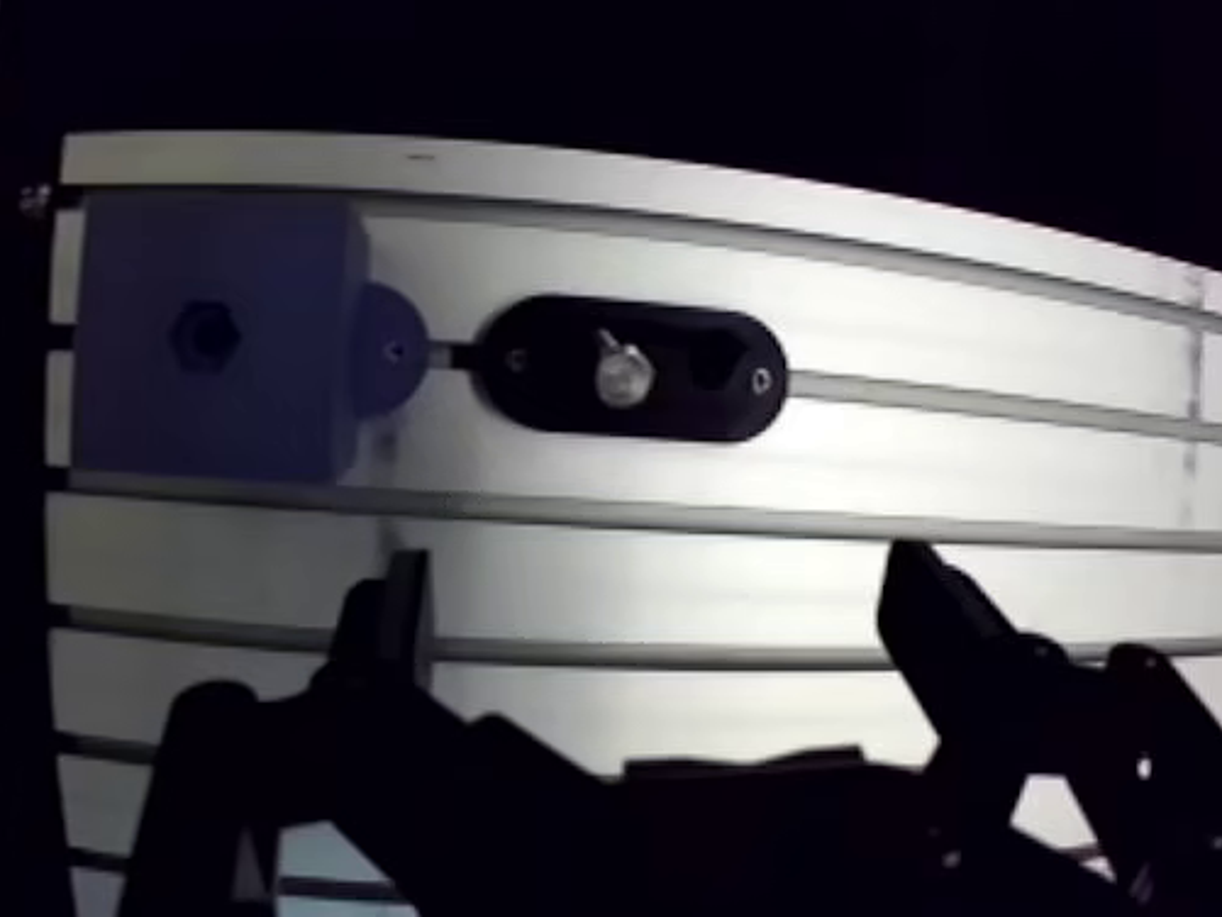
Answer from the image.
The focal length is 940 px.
Is the breadth of the black oval holder smaller than 10 cm? -> Yes
What's the biggest dimension of the black oval holder? -> Tip to tip, the black oval holder measures about 10.7 cm.
Estimate depth: the blue block. -> The distance from the camera to the blue block is 23.8 cm.
